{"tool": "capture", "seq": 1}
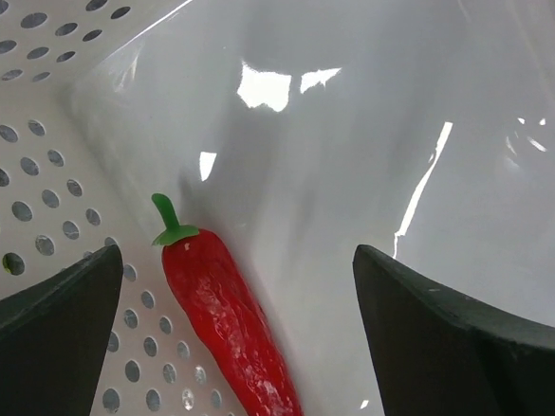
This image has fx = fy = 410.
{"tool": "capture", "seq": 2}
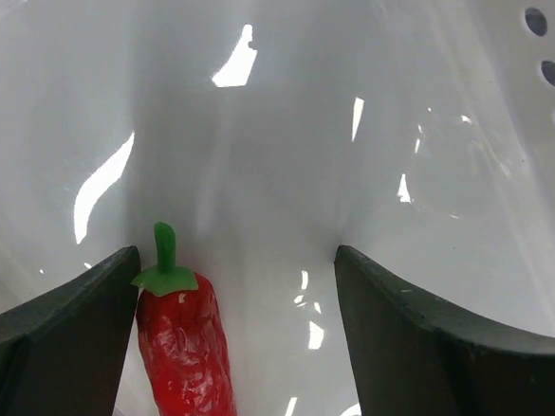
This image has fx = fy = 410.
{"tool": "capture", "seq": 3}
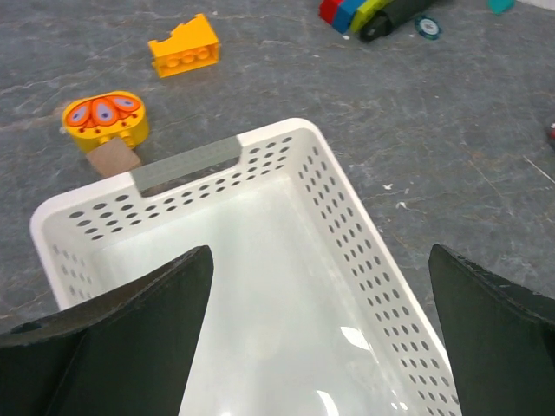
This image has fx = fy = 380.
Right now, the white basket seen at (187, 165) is 16.3 cm from the gripper tips.
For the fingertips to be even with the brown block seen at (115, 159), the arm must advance 14.7 cm.
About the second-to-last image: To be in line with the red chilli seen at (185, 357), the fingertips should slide 1.6 cm to the left.
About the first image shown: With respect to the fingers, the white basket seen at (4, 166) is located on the left.
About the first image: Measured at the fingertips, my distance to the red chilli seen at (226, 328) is 4.8 cm.
